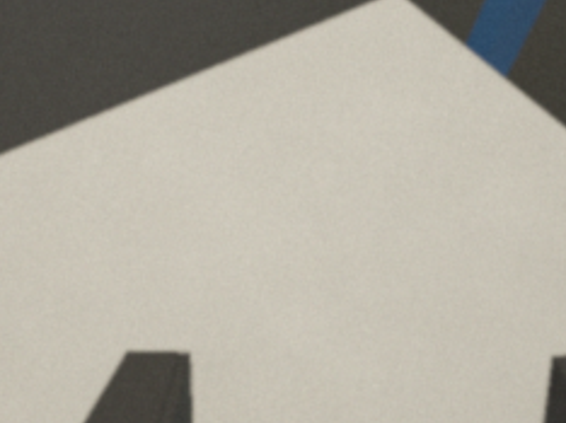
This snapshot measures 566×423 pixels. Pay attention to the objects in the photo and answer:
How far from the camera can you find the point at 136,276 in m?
0.244

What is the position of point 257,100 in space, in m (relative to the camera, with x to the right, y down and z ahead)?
(-0.010, -0.045, 0.303)

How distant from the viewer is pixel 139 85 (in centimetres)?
160.8

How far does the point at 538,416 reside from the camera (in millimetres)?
235

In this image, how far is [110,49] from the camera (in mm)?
1664

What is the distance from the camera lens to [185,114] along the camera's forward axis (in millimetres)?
292

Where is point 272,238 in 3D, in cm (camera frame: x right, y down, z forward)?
(-0.4, 0.9, 26.2)

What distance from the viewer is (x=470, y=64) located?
1.111 ft

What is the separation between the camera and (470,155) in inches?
11.90

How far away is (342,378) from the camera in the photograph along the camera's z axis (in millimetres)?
233

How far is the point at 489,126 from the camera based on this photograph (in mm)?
315
